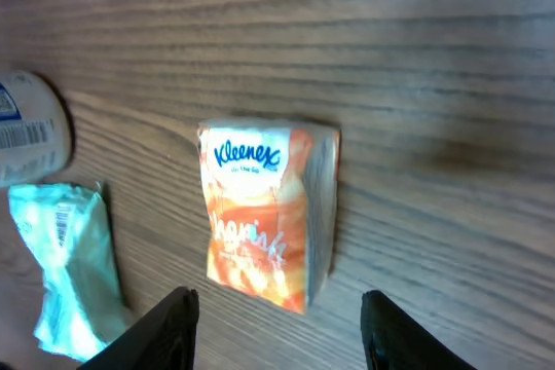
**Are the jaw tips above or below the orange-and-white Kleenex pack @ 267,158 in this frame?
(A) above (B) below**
(B) below

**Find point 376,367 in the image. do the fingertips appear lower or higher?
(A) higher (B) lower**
(A) higher

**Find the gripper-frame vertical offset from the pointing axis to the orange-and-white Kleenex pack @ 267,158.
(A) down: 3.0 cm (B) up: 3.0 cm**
(B) up: 3.0 cm

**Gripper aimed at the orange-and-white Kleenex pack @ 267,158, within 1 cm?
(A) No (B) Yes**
(A) No

